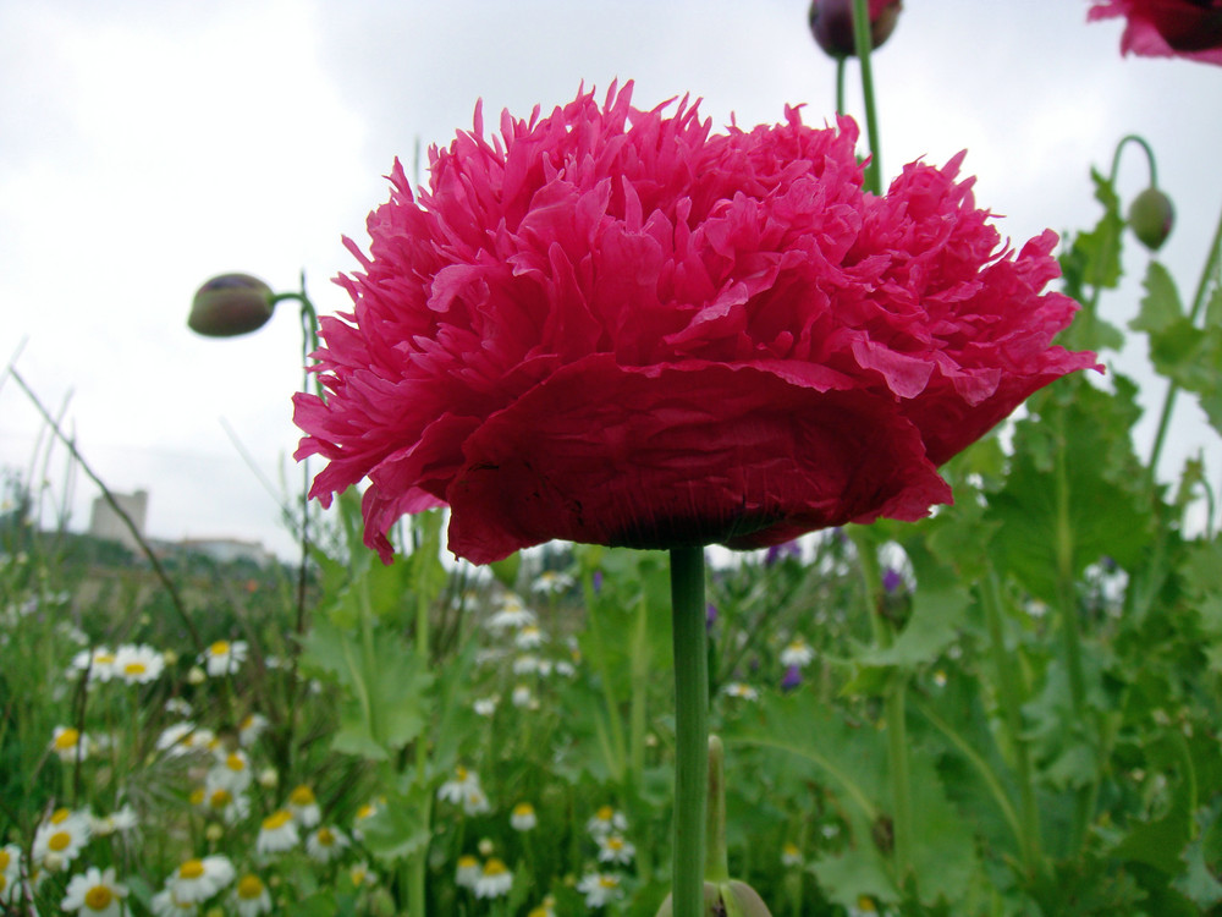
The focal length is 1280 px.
| depth at the pink poppy flower at 669,335 (centimetres) | 16.7 |
| camera depth of the spot at 997,292 (centimetres) | 18.4 |
| the spot at 793,451 depth (from camera) (centimetres) | 17.2 |
